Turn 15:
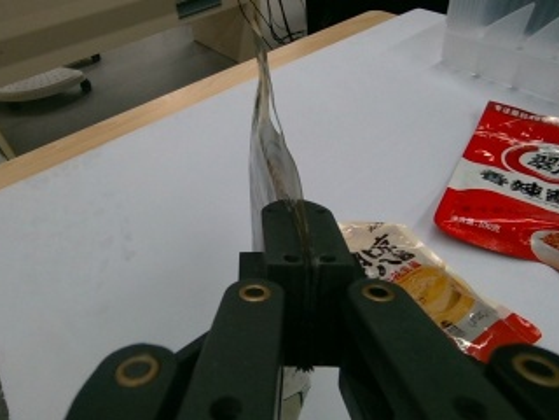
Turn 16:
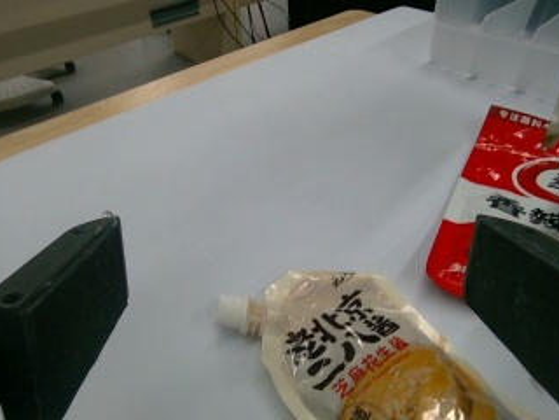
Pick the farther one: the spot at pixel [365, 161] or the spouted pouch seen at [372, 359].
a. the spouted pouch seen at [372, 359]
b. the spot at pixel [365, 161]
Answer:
b. the spot at pixel [365, 161]
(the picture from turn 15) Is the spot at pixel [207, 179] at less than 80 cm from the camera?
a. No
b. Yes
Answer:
b. Yes
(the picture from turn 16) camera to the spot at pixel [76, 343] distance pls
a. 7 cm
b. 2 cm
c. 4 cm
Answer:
a. 7 cm
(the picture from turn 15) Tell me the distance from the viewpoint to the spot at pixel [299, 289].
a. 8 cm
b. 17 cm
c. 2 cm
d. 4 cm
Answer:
a. 8 cm
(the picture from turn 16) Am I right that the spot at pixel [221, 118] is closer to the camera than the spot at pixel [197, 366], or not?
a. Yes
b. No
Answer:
b. No
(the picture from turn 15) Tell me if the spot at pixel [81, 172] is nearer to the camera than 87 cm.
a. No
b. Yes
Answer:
b. Yes
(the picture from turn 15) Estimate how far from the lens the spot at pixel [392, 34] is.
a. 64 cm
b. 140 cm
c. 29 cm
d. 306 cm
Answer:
a. 64 cm
